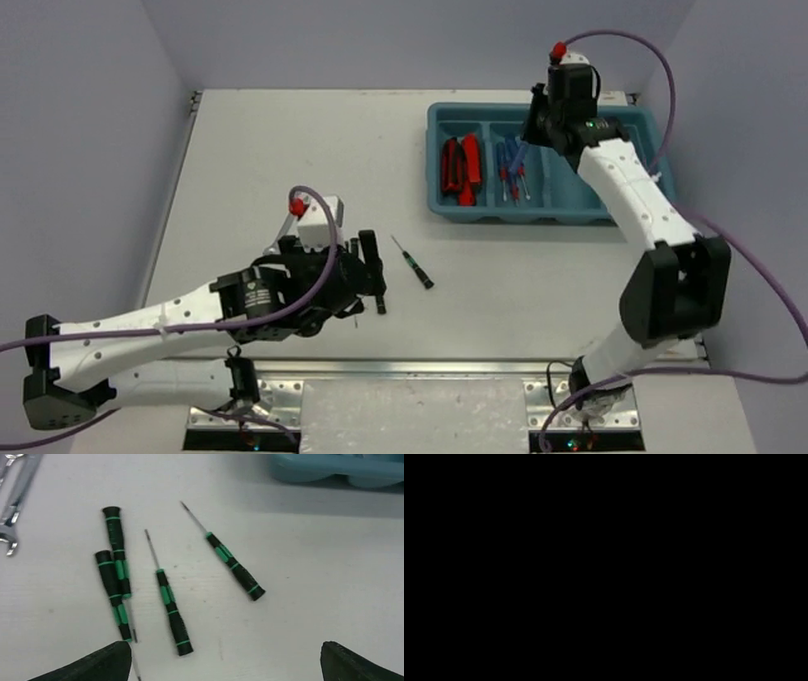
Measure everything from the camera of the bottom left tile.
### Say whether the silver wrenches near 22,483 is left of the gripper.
yes

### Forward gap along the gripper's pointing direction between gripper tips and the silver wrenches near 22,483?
Approximately 22.2 cm.

